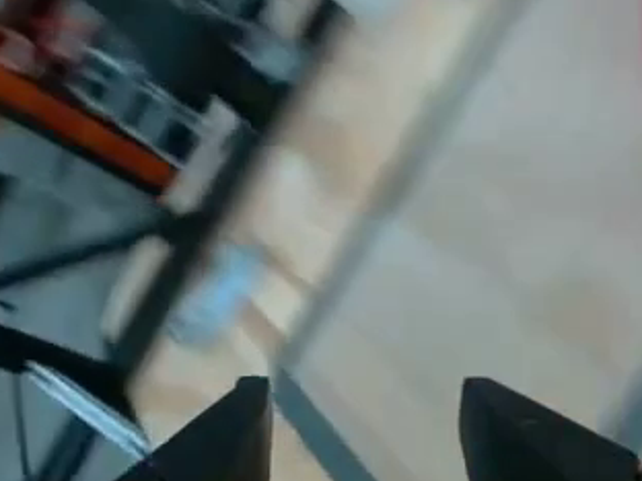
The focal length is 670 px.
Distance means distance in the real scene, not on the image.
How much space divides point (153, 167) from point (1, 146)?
0.58 m

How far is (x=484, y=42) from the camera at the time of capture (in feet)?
1.70

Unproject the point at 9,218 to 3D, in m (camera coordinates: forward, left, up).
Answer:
(4.296, 2.036, 0.138)

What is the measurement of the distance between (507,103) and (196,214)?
370mm

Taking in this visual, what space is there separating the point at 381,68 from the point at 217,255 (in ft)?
0.85

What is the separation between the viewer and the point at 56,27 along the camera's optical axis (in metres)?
2.33

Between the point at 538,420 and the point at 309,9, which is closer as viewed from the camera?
the point at 538,420

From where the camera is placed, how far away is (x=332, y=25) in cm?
72.7

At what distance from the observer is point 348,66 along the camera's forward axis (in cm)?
66.6

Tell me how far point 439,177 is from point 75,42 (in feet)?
7.25

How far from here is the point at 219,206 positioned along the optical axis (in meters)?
0.73

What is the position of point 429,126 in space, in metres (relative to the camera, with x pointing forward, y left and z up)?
(0.525, -0.083, 0.087)

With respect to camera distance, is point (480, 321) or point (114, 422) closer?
point (480, 321)

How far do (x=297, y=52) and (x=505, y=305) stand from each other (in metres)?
0.45

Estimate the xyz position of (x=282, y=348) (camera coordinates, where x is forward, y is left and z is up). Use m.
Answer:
(0.546, 0.032, -0.090)

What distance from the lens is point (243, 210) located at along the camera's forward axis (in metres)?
0.71

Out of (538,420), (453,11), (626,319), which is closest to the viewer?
(538,420)

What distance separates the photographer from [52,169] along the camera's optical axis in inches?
103.94

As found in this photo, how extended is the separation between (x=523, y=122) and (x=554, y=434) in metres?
0.39

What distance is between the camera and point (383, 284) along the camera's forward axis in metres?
0.48

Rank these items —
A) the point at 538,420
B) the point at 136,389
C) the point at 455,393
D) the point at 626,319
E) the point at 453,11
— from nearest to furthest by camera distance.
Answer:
the point at 538,420
the point at 626,319
the point at 455,393
the point at 453,11
the point at 136,389

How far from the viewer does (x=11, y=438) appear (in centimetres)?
335.3

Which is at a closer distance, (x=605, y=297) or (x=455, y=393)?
(x=605, y=297)
